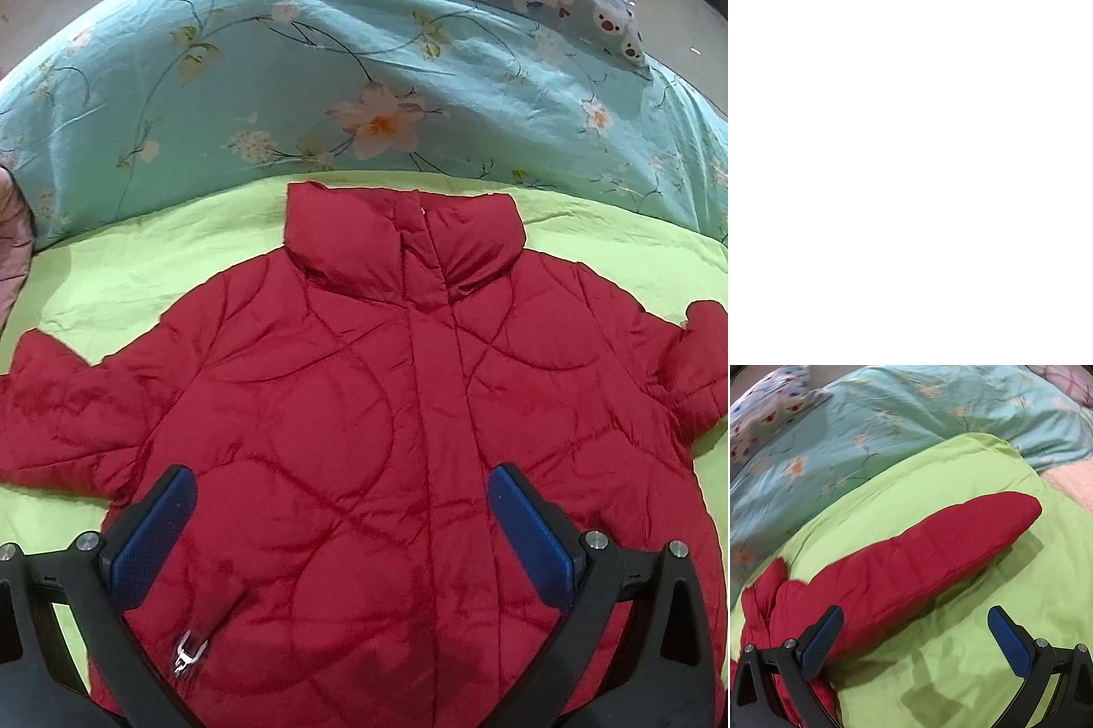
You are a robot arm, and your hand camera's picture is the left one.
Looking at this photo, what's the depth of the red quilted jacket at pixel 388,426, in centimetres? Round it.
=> 24 cm.
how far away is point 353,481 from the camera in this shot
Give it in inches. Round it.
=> 8 in.
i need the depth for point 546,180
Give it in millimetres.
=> 387 mm.
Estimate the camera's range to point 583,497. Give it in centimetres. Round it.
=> 19 cm.
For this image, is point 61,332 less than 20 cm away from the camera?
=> No.
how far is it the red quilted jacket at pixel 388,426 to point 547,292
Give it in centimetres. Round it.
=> 20 cm.
